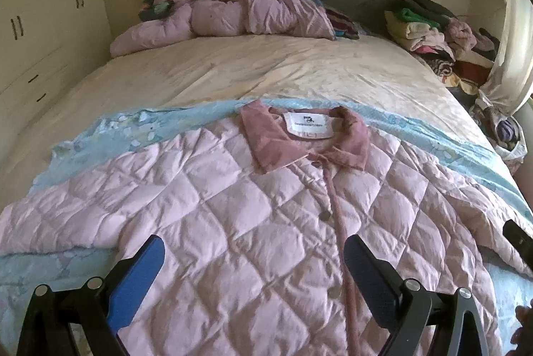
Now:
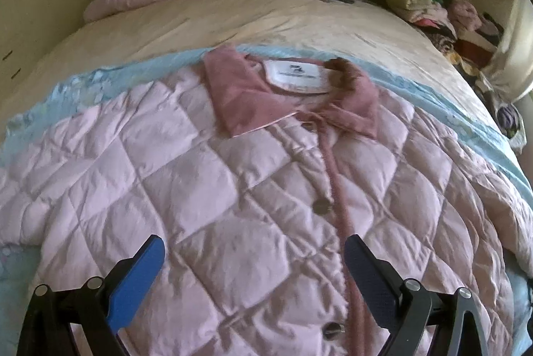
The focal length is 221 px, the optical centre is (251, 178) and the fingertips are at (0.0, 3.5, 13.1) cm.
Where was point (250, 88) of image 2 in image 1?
[276, 138]
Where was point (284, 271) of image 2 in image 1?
[302, 254]
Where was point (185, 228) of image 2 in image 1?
[239, 230]
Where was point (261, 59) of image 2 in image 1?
[282, 112]
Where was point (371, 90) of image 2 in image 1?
[363, 133]
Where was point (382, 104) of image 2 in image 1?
[372, 143]
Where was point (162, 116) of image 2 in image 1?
[215, 157]
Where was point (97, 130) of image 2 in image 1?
[164, 164]
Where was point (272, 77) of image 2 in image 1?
[291, 127]
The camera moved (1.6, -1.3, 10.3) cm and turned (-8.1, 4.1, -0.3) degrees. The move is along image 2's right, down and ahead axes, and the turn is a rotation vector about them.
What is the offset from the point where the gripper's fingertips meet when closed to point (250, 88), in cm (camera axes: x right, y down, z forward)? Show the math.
Same point in image 1: (276, 138)
Lens distortion: too large to triangulate
Estimated depth ≈ 22.4 cm
Right of the camera ≈ -0.2 cm
Down from the camera ≈ -9.7 cm
From the fingertips = (right, down, depth) - fingertips = (-0.2, -9.7, 22.4) - (0.0, 3.5, 13.1) = (-0.2, -13.2, 9.3) cm
Would the fingertips close on that exact spot? no
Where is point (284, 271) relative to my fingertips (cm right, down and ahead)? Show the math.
Same point in image 1: (302, 254)
Lens distortion: small
Corrected for the turn = (302, 254) rotated by (8.1, -4.1, 0.3) degrees = (284, 220)
Parallax in y = 220 - 271 = -51 px
Pixels from centre = 220 - 178 = 42 px
Depth = (focal length * move down - pixels from centre * move ahead) / parallax = (221 * (-1.3) - 42 * 10.3) / (-51) = (-287.3 - 432.6) / (-51) = -719.9 / (-51) = 14.1 cm
Right of the camera ≈ 2.2 cm
Down from the camera ≈ 6.3 cm
From the fingertips = (right, down, depth) - fingertips = (2.2, 6.3, 14.1) - (0.0, 3.5, 13.1) = (2.2, 2.8, 1.0) cm
Would the fingertips close on that exact spot? no
